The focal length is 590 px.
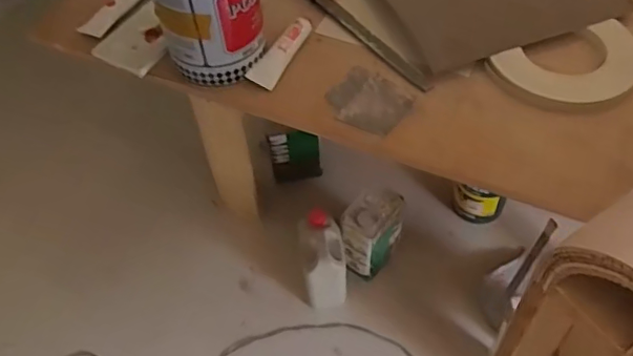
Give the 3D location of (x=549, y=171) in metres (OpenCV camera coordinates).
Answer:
(0.351, -0.010, 0.847)

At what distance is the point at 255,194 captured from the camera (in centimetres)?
171.8

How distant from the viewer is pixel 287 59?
0.985 m

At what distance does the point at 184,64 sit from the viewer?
3.183 ft

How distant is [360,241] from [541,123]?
0.674 meters

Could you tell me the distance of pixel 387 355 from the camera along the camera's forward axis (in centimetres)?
146.9

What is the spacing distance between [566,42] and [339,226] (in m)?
0.711

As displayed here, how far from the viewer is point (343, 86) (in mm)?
956

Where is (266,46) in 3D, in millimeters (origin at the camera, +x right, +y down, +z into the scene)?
(-81, -221, 991)

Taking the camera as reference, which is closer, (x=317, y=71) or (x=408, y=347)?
(x=317, y=71)

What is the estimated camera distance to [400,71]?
96.7cm

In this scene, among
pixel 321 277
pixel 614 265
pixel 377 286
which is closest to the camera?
pixel 614 265

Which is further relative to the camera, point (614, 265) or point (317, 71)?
point (317, 71)

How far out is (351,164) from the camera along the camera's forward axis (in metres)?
1.749

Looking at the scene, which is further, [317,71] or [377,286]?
[377,286]

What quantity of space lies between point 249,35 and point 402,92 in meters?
0.260

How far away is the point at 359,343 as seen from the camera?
148.7 centimetres

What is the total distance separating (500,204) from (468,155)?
2.710 feet

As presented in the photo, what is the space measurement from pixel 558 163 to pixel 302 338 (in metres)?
0.864

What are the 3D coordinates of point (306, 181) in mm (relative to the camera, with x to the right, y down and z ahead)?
(-25, 8, 1753)

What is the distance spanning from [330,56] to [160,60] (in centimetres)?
28.1

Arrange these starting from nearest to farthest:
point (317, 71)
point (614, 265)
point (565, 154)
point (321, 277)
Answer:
1. point (614, 265)
2. point (565, 154)
3. point (317, 71)
4. point (321, 277)

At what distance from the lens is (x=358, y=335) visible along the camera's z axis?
1.498 meters
